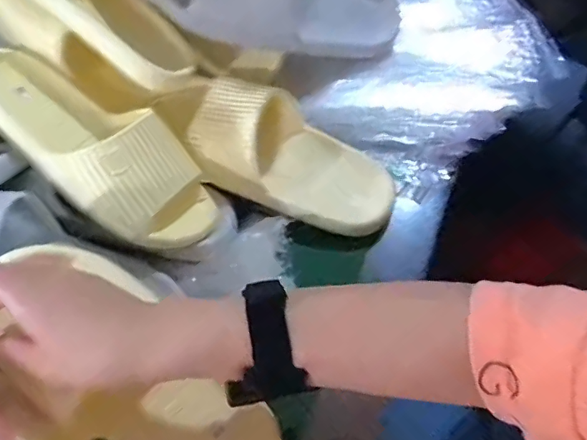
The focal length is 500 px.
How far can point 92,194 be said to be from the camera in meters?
0.407

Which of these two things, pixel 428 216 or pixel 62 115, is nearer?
pixel 62 115

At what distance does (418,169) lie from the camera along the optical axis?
51.5 centimetres

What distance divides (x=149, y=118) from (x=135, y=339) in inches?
8.43

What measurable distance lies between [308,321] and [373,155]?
0.878ft

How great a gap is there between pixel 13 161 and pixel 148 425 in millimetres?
249

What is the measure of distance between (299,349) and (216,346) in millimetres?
48

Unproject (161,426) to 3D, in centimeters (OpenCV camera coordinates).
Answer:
(-10.0, 15.5, 37.3)

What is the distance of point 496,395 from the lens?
0.888ft

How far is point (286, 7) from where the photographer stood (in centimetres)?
48.3

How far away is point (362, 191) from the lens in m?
0.497

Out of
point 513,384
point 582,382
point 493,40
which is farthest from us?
point 493,40

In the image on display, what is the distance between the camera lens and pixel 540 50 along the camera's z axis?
1.757 feet

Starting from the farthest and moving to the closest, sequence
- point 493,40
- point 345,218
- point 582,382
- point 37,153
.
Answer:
point 493,40, point 345,218, point 37,153, point 582,382

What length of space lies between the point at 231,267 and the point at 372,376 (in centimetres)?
20.4

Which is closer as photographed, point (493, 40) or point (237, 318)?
point (237, 318)

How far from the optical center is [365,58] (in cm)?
54.1

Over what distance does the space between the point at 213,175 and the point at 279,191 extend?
0.221 ft

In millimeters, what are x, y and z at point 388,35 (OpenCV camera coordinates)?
(104, -203, 545)

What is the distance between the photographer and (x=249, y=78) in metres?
0.538

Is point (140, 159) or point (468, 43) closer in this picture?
point (140, 159)

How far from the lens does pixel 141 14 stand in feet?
1.467

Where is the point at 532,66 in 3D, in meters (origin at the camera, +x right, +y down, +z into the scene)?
(0.246, -0.160, 0.528)
